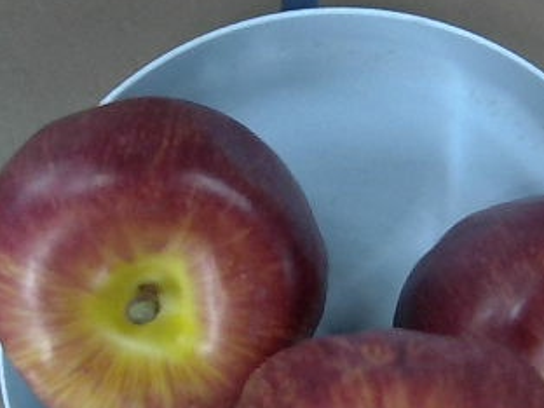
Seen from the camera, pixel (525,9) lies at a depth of 219 mm.
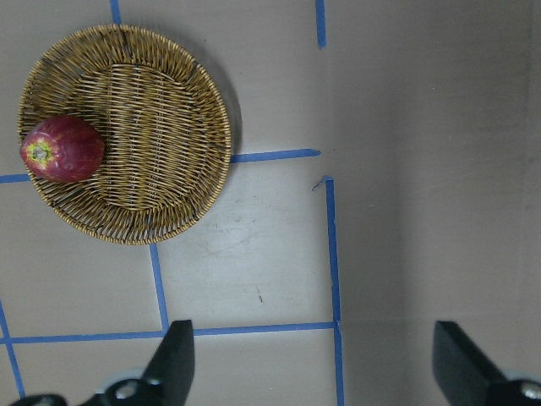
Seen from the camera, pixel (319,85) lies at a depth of 465 mm.
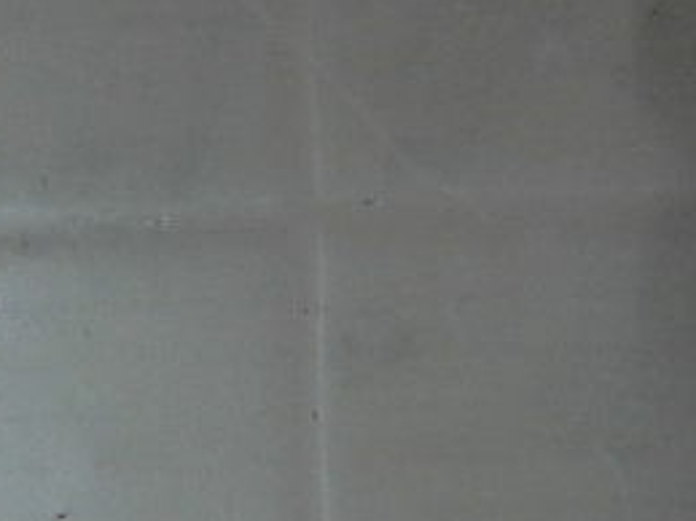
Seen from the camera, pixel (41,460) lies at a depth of 444 mm.
